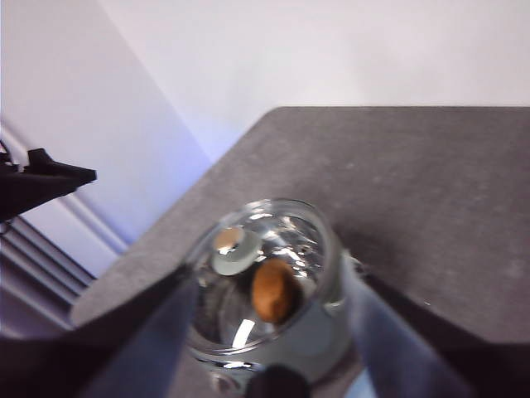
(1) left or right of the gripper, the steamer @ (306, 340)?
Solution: I'm going with right.
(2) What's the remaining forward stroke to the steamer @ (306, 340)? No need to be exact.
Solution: Estimated 22 cm.
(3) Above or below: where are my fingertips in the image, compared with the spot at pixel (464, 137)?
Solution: The fingertips appear below the spot at pixel (464, 137) in the image.
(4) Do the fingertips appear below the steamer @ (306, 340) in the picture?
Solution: No.
